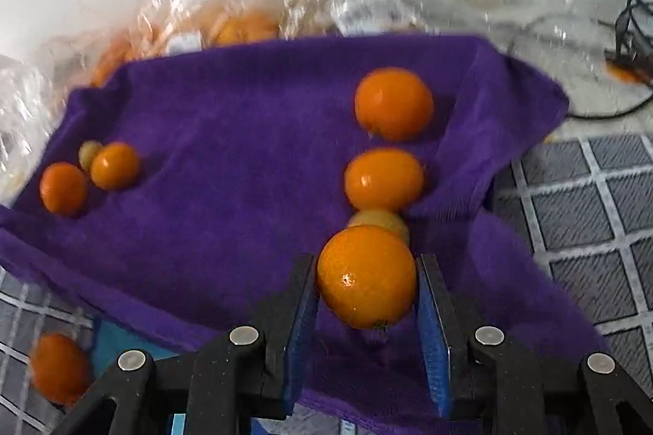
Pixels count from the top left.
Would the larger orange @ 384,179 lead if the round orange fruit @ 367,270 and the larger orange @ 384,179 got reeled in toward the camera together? No.
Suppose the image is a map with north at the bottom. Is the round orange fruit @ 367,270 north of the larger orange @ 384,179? Yes.
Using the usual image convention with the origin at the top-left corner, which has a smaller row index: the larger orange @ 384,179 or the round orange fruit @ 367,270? The larger orange.
